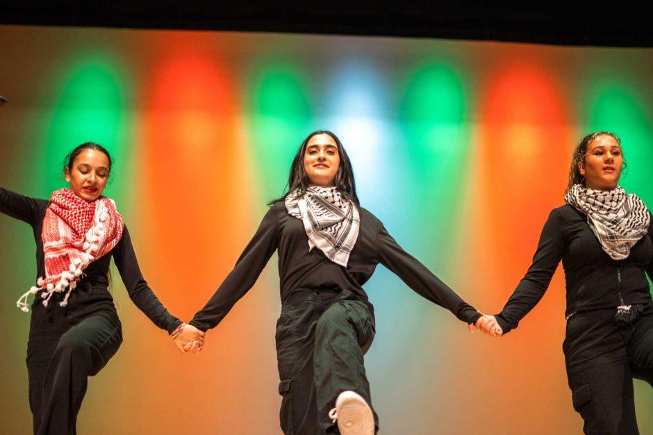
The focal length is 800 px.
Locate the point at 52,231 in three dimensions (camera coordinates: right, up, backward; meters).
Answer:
(-1.17, -0.06, -3.44)

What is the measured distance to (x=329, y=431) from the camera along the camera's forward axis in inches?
107

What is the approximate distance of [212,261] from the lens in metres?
4.63

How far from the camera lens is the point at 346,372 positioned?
277cm

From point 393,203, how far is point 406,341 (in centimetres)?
81

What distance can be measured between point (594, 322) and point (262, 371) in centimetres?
194

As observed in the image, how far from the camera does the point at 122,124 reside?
4.77m

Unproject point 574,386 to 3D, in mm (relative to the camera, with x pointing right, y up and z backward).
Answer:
(1016, -694, -3283)

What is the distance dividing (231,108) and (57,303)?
189 centimetres

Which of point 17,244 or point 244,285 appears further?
point 17,244

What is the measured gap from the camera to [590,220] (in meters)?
3.46

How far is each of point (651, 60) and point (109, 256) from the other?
3.50 m

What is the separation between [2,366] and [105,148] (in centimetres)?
136

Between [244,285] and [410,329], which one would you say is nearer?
[244,285]

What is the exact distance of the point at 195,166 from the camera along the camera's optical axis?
473 centimetres

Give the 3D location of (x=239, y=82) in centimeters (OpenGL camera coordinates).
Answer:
(-52, 81, -486)

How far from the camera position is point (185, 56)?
4.88 m

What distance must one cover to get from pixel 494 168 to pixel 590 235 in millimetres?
1426

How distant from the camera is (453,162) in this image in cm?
481

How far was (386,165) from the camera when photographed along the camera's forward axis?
15.7ft

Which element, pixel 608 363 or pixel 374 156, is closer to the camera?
pixel 608 363
